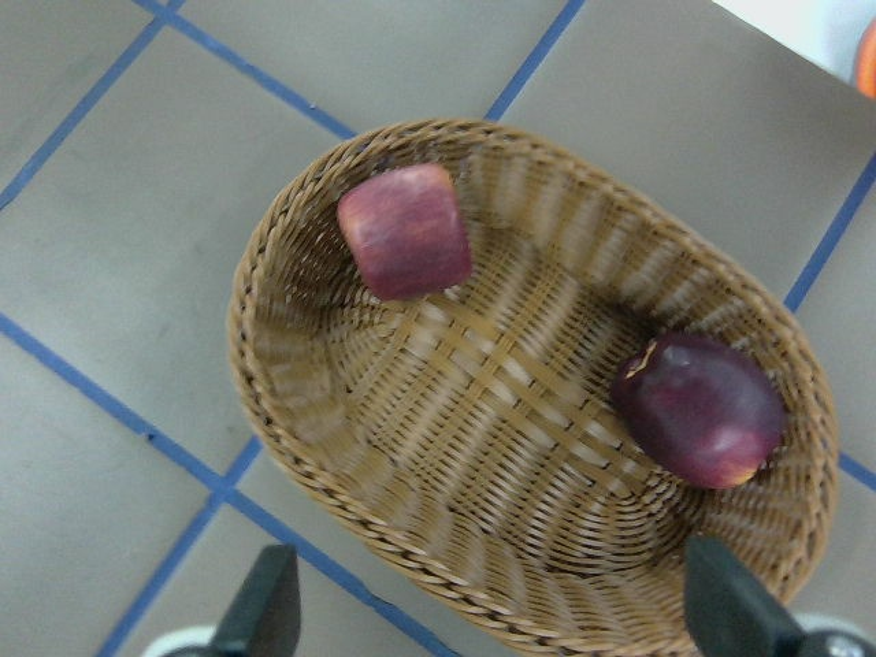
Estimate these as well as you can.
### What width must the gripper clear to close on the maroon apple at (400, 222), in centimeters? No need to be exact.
6cm

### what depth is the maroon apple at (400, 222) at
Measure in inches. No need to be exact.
13in

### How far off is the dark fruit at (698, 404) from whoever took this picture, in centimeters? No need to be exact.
33cm

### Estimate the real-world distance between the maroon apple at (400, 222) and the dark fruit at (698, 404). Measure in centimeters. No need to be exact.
18cm

